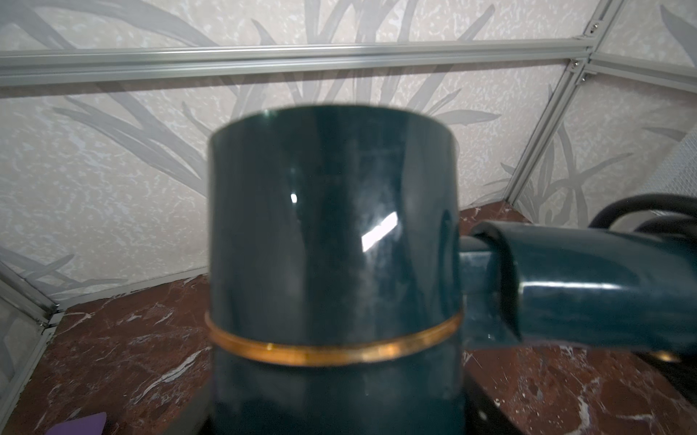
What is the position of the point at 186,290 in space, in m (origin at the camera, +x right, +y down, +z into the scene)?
(-0.338, 0.147, 0.513)

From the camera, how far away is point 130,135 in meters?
0.384

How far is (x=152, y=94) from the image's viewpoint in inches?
14.36

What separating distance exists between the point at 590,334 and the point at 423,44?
1.576 ft

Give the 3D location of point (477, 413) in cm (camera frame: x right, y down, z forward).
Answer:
(3.4, 4.8, 6.3)

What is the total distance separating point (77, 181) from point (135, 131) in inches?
5.03

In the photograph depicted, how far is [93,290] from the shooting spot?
1.667ft

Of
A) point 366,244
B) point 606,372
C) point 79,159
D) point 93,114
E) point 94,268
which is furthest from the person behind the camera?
point 94,268

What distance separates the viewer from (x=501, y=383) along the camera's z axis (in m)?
0.403

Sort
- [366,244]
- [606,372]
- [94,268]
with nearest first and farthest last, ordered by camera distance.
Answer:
1. [366,244]
2. [606,372]
3. [94,268]

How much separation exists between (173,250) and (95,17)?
0.383m

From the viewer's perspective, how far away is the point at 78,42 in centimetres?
31.0

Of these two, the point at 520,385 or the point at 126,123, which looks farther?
the point at 520,385

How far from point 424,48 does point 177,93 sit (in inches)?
16.00

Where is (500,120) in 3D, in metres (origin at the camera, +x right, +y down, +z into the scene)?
(0.389, -0.227, 0.616)

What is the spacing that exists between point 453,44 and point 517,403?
57.2 cm

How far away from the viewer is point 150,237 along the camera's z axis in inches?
19.52

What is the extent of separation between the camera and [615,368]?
16.63 inches

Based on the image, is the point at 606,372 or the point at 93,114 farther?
the point at 606,372

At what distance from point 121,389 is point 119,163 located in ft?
1.116

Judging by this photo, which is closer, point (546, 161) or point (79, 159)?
point (79, 159)

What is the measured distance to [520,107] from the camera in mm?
610

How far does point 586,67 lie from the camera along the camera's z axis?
0.544 meters
